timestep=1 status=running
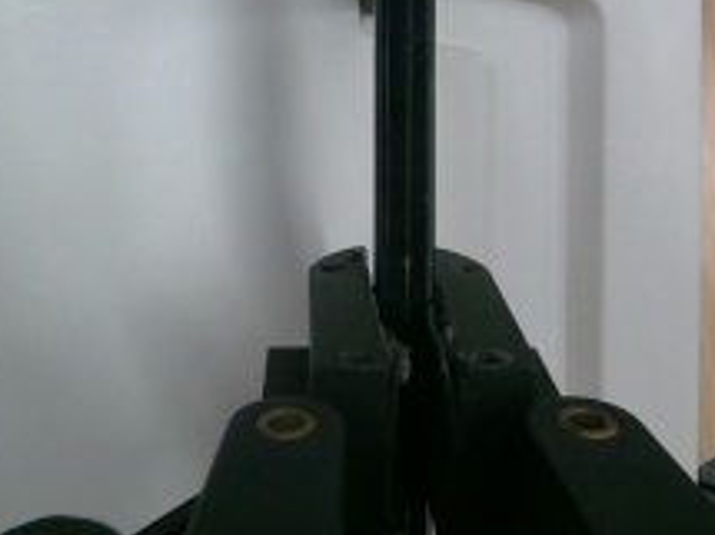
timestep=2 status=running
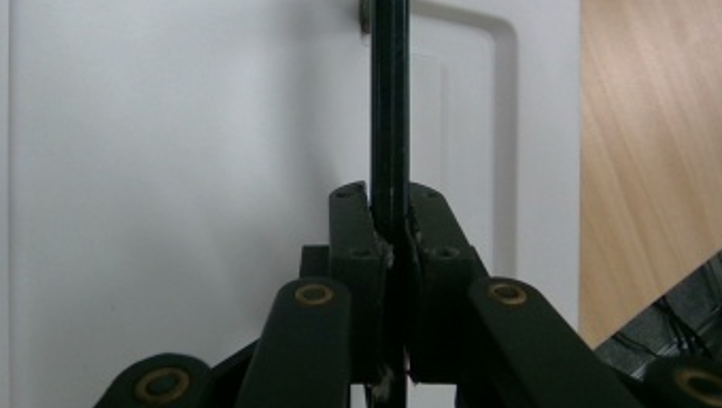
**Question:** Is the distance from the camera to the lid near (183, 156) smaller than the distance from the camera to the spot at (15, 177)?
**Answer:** no

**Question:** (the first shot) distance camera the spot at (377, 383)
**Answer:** 3.2 inches

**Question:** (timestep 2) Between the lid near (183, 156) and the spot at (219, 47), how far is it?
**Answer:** 1.6 inches

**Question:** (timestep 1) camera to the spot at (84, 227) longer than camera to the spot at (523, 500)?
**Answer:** yes

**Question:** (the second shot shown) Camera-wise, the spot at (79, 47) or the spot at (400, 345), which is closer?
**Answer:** the spot at (400, 345)

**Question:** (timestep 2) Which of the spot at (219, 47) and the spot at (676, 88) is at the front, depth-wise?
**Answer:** the spot at (219, 47)

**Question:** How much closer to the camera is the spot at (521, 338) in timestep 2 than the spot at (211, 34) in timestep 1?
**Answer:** 4.3 inches

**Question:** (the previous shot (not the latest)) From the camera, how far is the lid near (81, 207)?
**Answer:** 6.3 inches

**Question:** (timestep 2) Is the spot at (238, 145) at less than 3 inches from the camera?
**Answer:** no

